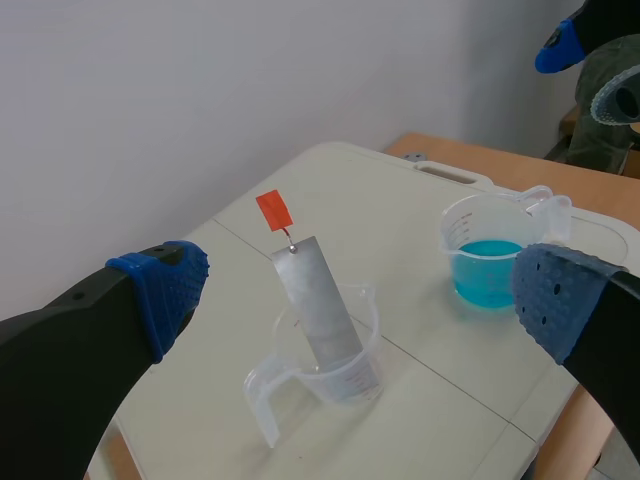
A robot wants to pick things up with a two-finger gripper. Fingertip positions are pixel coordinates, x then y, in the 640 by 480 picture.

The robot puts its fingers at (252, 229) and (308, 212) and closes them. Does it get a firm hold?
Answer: Yes

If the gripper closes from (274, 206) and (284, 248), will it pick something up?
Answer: Yes

